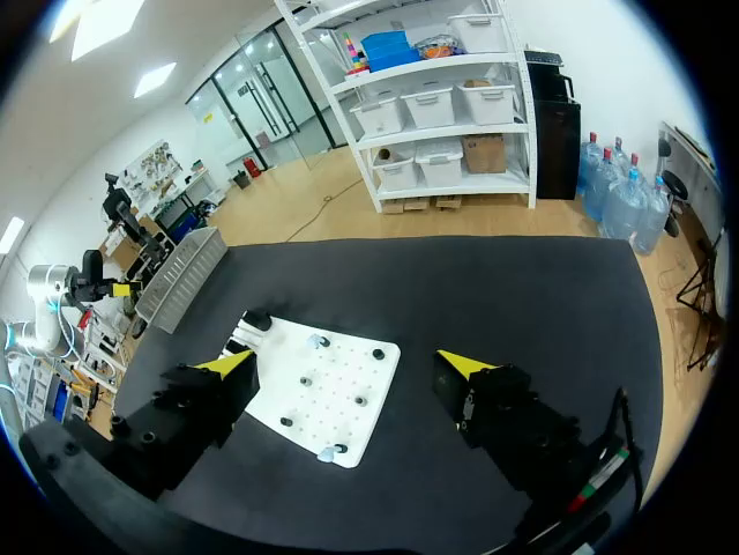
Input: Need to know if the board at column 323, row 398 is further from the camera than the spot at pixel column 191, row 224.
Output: No.
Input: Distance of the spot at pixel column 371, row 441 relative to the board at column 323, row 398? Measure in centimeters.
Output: 7.9 cm.
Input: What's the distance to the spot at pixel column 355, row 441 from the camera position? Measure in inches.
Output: 8.5 in.
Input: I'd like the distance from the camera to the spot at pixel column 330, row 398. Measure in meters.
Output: 0.263 m.
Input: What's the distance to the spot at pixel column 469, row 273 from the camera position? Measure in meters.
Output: 0.316 m.
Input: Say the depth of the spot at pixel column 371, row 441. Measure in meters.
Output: 0.217 m.
